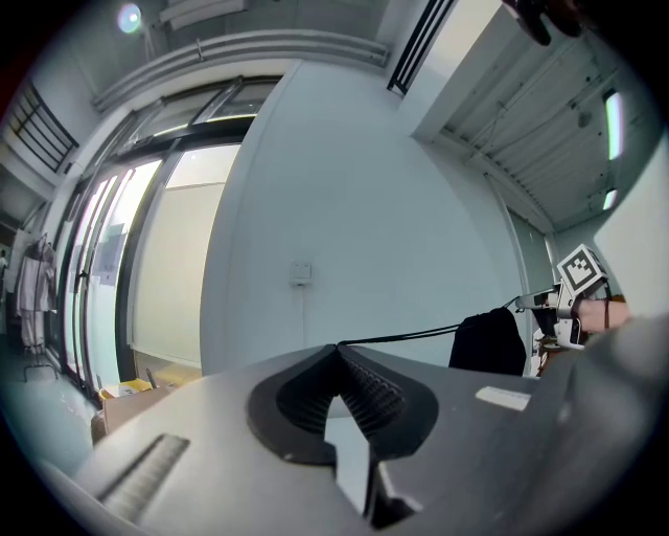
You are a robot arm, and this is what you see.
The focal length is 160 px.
Operator: Identify whichever of the spot at pixel (x=389, y=286) and the spot at pixel (x=391, y=129) lies farther from the camera.
Robot: Looks like the spot at pixel (x=391, y=129).
Operator: What depth would a depth sensor at the camera report for the spot at pixel (x=216, y=315)?
Robot: Somewhere near 47.6cm.
Operator: which one closer to camera, the spot at pixel (x=351, y=169) or the small switch plate?
Robot: The small switch plate is nearer the lens.
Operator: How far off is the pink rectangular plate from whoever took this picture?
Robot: I can't tell, because I don't see any pink rectangular plate.
